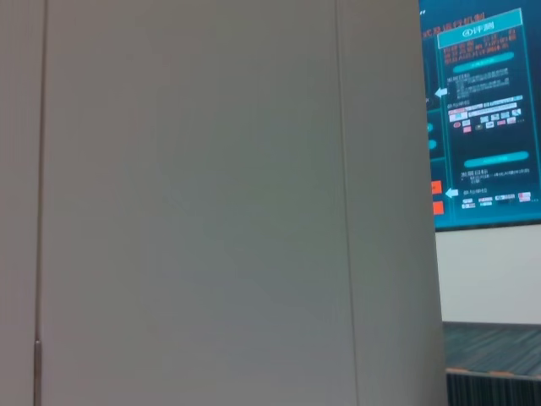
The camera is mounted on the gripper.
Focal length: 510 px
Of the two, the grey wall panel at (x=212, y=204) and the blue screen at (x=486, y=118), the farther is the blue screen.
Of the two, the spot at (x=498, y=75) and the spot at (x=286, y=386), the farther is the spot at (x=498, y=75).
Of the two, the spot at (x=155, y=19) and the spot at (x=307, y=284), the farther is the spot at (x=307, y=284).
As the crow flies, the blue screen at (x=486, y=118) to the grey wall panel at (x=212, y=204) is 3.91 meters.
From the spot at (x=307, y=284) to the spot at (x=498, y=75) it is 3.84 meters.
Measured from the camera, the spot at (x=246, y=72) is 0.51 meters away.
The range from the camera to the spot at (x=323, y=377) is 0.58 meters.
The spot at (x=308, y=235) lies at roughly 0.58 meters from the camera.
